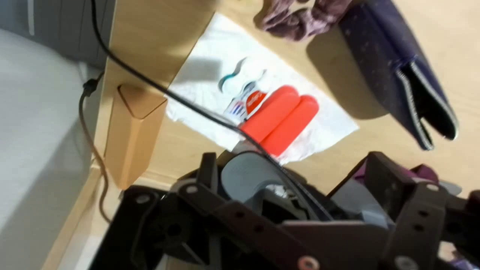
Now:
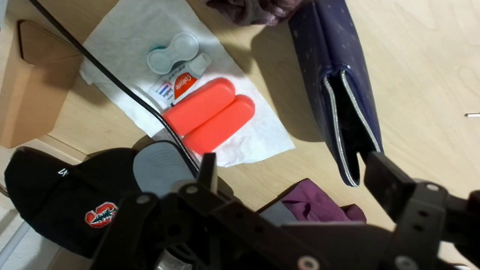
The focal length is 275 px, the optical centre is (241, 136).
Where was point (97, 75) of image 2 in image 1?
[180, 112]
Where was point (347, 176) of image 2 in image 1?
[423, 143]
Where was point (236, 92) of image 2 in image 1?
[299, 94]
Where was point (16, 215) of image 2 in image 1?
hidden
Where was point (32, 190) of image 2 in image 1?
hidden
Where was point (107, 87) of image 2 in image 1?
[189, 119]
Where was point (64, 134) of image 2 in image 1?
[158, 166]
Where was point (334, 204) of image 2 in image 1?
[405, 169]
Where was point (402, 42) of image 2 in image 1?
[443, 11]
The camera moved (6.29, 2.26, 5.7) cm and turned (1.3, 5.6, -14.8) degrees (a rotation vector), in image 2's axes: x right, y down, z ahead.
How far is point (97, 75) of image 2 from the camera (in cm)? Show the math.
Match in image 1: (180, 112)
Lens distortion: small
With the camera's turn undone = (180, 112) rotated by (-1.3, -5.6, 14.8) degrees = (159, 99)
Shift in x = 159 - 97 = 62 px
Pixels from centre = 159 - 241 = -82 px
Depth = (focal length × move right - pixels from centre × move ahead) / shift = (275 × 6.29 - (-82) × 5.7) / 62 = (1729.75 - (-467.4)) / 62 = 2197.15 / 62 = 35.4 cm
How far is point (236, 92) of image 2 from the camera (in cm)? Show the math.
Match in image 1: (299, 94)
Lens distortion: small
With the camera's turn undone = (299, 94) rotated by (-1.3, -5.6, 14.8) degrees = (279, 113)
Shift in x = 279 - 236 = 43 px
Pixels from centre = 279 - 241 = 38 px
Depth = (focal length × move right - pixels from centre × move ahead) / shift = (275 × 6.29 - 38 × 5.7) / 43 = (1729.75 - 216.6) / 43 = 1513.15 / 43 = 35.2 cm
